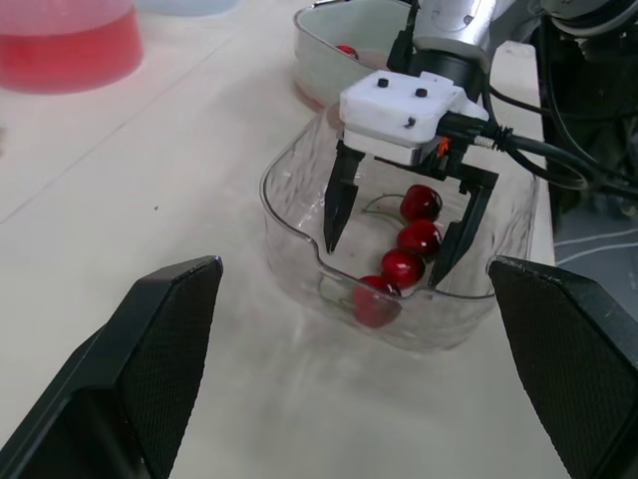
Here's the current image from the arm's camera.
At what distance from the camera does point (188, 415) appear?
Options: 7.6 centimetres | 4.1 centimetres

7.6 centimetres

I'd like to know which is nearer the camera: point (433, 392) or point (594, 313).
Options: point (433, 392) | point (594, 313)

point (594, 313)

What is the distance between the camera and point (292, 307)?
Options: 25.1 centimetres | 78.2 centimetres | 14.2 centimetres | 44.3 centimetres

25.1 centimetres

which is deeper point (491, 263) or point (153, 222)
Options: point (491, 263) | point (153, 222)

point (153, 222)

What's the spatial distance between point (594, 313) and point (410, 390)?
Options: 28.6 centimetres | 10.9 centimetres | 46.4 centimetres | 17.7 centimetres

17.7 centimetres

